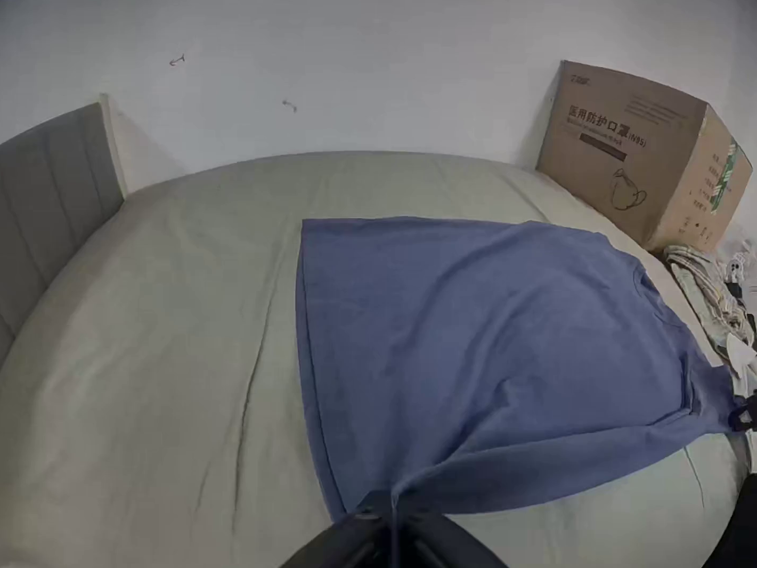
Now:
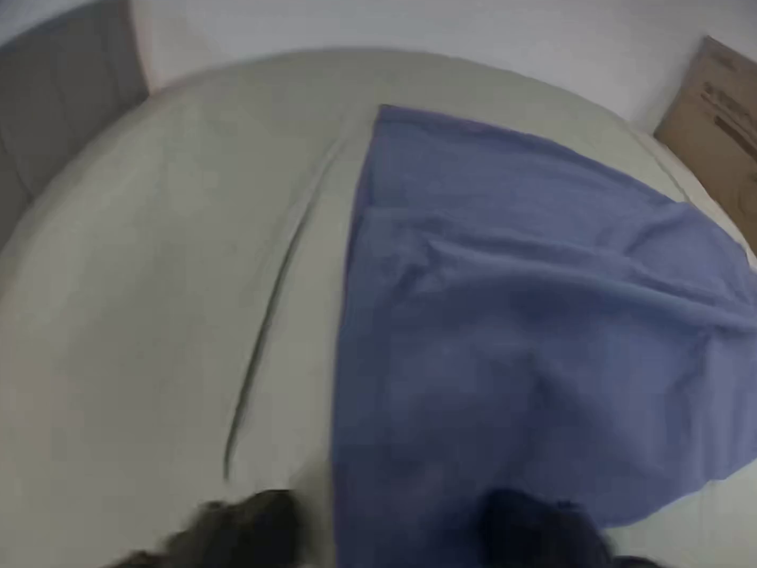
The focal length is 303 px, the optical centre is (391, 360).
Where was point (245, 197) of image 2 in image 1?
[239, 286]
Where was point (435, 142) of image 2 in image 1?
[339, 238]
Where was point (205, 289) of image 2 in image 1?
[231, 332]
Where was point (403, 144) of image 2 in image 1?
[320, 243]
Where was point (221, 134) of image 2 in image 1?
[208, 245]
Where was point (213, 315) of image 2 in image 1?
[239, 342]
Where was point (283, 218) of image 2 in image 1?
[264, 295]
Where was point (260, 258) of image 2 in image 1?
[257, 315]
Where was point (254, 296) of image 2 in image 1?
[258, 331]
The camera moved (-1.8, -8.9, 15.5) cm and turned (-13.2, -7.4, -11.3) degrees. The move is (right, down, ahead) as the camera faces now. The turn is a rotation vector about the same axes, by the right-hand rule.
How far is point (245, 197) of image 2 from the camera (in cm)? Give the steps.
Same point in image 1: (239, 286)
Lens distortion: too large to triangulate
Depth by eye ≈ 17.1 cm
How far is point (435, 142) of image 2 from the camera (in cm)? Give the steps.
Same point in image 1: (339, 238)
Lens distortion: too large to triangulate
Depth by eye ≈ 21.7 cm
